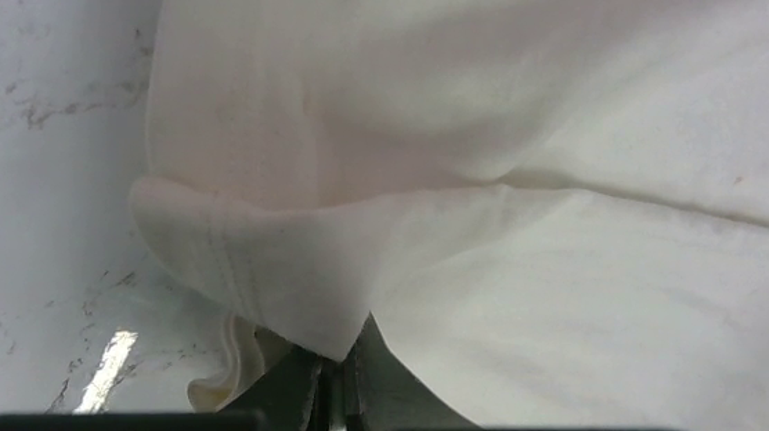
| the cloth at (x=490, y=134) L-R distance from jaws (centimetres; positive means left) | -3.9 |
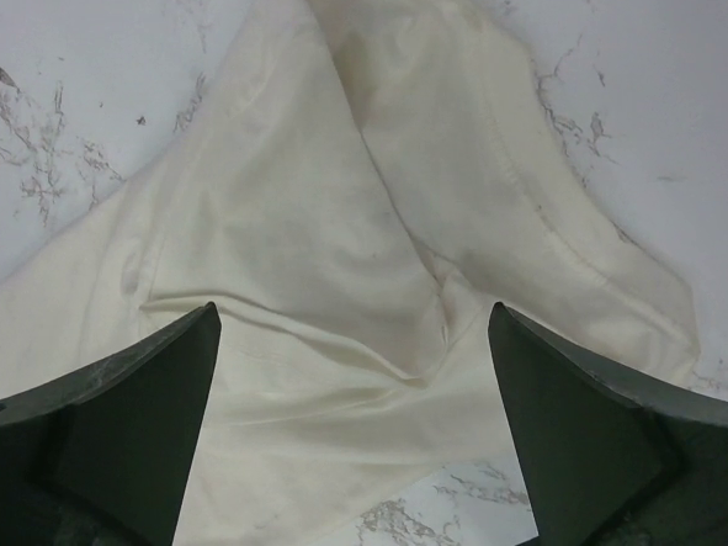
| the cloth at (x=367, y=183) L-R distance from jaws (centimetres; positive means left) | -0.7 |
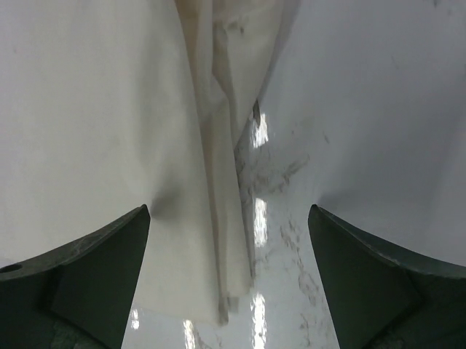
| the cloth at (x=180, y=76) L-R distance from jaws (centimetres; positive means left) | +2.1 |
